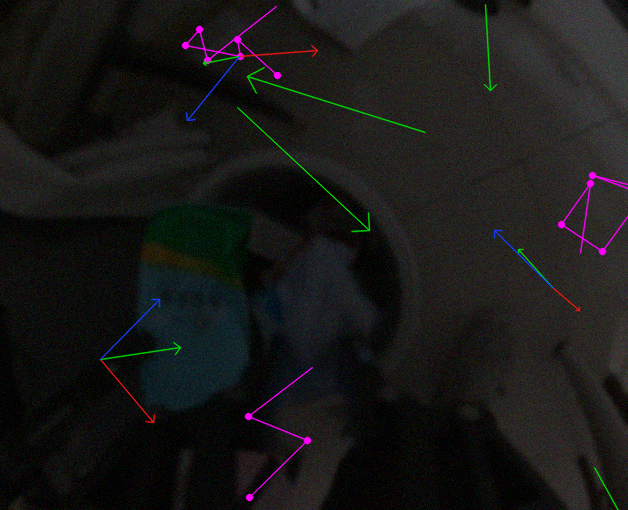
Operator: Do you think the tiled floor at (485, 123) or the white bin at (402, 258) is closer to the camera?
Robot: white bin
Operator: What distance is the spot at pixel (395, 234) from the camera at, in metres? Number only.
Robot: 0.171
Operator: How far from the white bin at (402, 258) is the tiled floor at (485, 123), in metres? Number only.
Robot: 0.348
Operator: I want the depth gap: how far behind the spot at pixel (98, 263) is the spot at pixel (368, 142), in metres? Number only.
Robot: 0.103
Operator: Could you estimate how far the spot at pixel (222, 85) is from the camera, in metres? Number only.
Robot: 0.230
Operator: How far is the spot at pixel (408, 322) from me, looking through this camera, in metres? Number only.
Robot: 0.182
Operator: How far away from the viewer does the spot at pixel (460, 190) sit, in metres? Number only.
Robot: 0.372
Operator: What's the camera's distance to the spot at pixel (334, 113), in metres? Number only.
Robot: 0.415
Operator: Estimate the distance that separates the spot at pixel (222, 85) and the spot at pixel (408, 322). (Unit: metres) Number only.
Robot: 0.288
